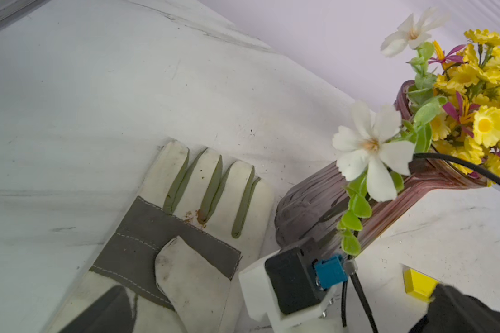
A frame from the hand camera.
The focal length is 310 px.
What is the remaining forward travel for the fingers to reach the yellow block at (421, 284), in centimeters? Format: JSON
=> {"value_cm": 22.9}
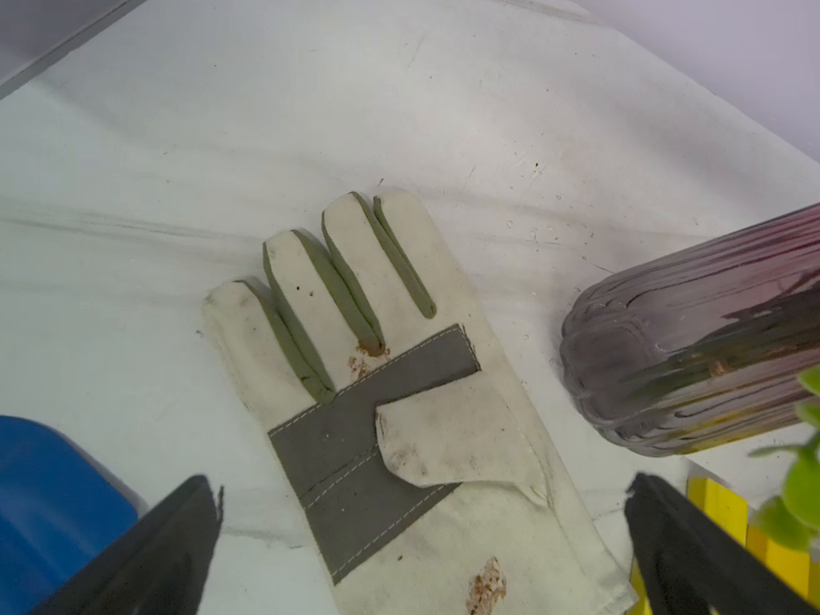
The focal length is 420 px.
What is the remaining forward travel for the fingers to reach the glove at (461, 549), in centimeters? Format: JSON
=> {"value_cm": 7.0}
